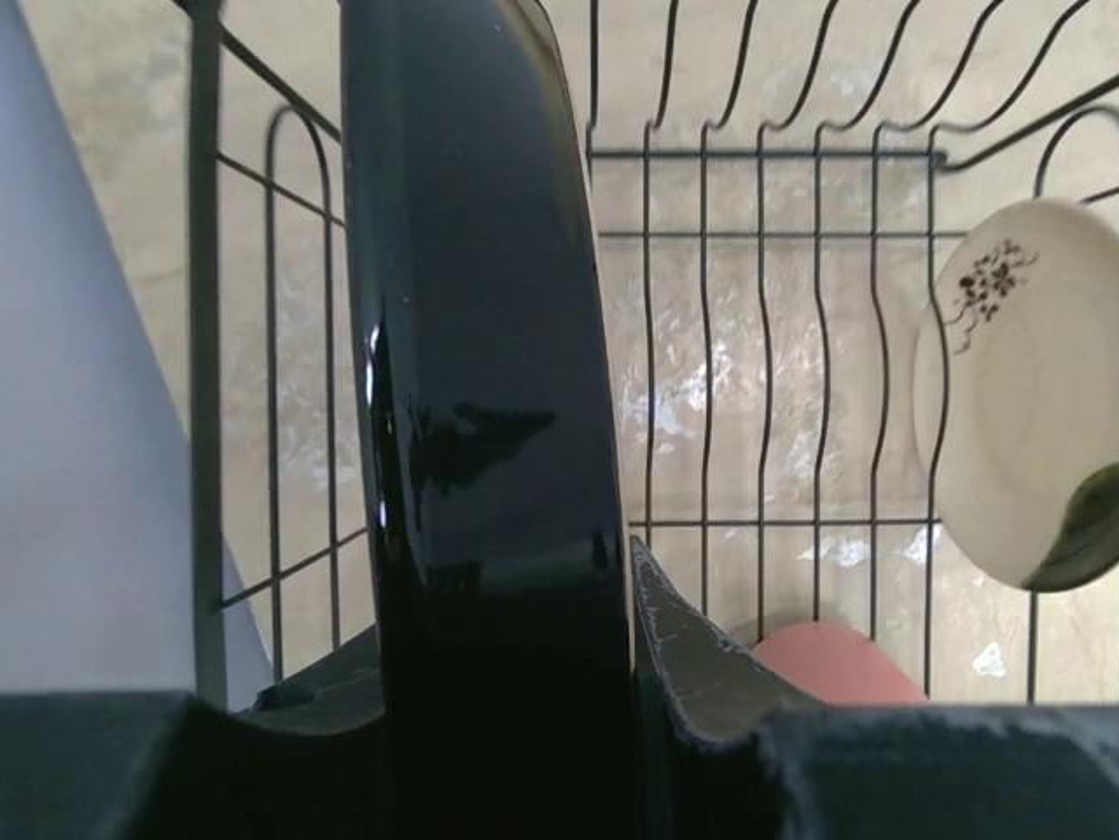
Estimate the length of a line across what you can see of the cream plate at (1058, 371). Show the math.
True span ≈ 14.0 cm
Edge pixels: (1052, 200), (1052, 590)
Apparent span = 590 − 200 = 390 px
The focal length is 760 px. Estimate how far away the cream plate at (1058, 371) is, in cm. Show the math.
Distance = focal length × true span / apparent span = 760 × 14.0 / 390 = 27.3 cm
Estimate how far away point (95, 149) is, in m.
0.36
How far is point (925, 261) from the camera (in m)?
0.37
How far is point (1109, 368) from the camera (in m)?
0.25
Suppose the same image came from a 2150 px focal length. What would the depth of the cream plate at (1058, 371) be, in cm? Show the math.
Distance = focal length × true span / apparent span = 2150 × 14.0 / 390 = 77.2 cm
